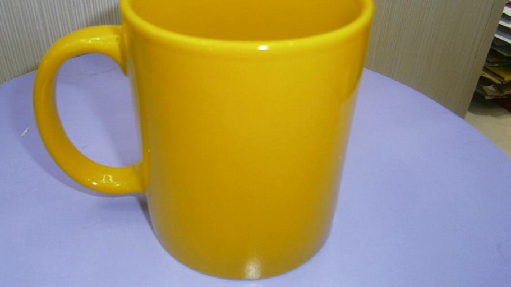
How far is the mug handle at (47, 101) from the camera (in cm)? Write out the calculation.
Edges: (79, 29), (107, 194)
Physical size ≈ 6.2 cm
Size in pixels = √((107 − 79)² + (194 − 29)²) = 167 px
Focal length ≈ 430 px
Depth = focal length × physical size / size in pixels = 430 × 6.2 / 167 = 16.0 cm
